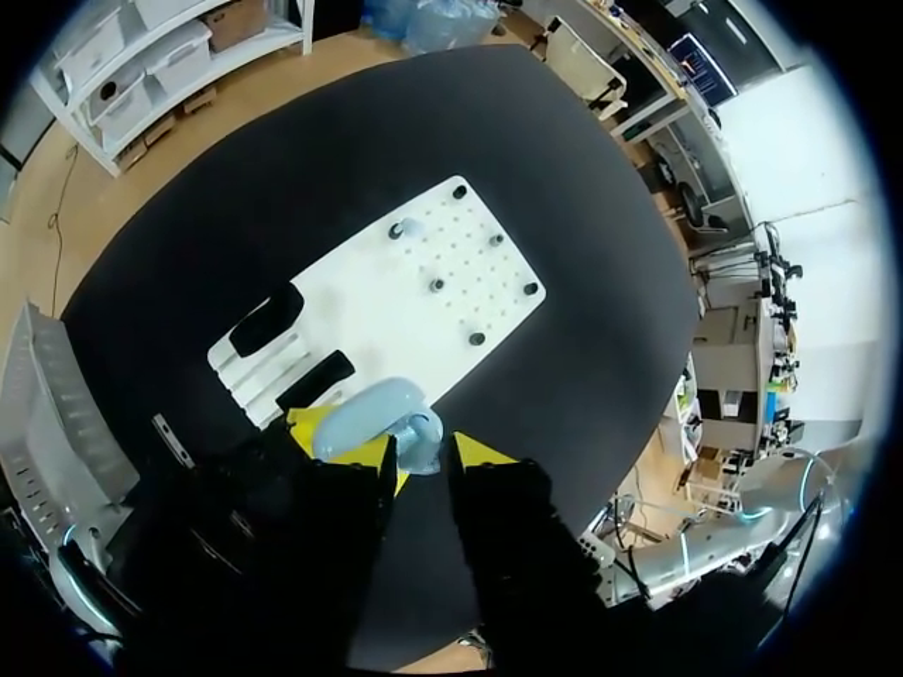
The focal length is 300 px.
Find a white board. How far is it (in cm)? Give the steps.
Pixel: (371, 303)
Edges: (327, 255), (433, 401)
Span in the image = √((433 - 327)² + (401 - 255)²) = 180 px
True span ≈ 15.6 cm
Depth = focal length · true span / span in the image = 300 · 15.6 / 180 = 26.0 cm
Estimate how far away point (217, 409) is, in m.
0.204
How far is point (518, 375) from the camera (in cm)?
29.1
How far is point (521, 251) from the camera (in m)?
0.302
